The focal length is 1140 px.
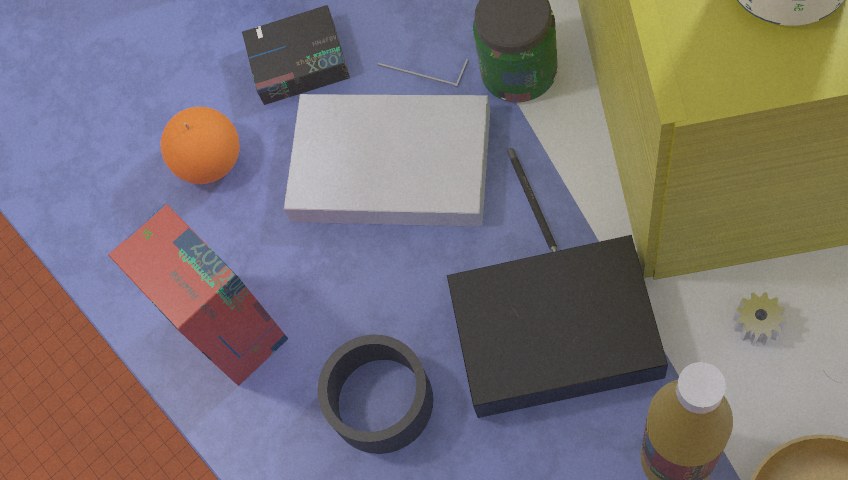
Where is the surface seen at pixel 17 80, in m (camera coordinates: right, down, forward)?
(-0.423, -0.166, 1.181)

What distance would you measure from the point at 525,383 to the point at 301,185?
0.930 feet

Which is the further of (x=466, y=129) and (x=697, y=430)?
(x=466, y=129)

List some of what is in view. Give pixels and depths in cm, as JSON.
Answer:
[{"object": "bottle", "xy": [687, 426], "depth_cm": 77.6}]

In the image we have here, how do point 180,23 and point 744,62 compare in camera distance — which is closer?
point 744,62

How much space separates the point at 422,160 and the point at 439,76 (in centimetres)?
11.2

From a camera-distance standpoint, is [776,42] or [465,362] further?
[465,362]

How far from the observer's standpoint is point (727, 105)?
74.3cm

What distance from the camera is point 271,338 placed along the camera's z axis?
100.2 centimetres

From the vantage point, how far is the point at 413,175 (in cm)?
104.1

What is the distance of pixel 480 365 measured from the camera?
0.95m

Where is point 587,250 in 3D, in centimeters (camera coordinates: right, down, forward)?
(14.1, 0.9, 97.9)

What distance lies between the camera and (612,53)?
92.9cm

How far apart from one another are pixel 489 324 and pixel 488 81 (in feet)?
0.81

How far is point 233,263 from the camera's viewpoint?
3.500ft

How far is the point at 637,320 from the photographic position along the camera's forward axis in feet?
3.11

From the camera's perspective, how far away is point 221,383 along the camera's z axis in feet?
3.35

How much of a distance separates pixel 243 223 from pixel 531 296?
0.963 feet
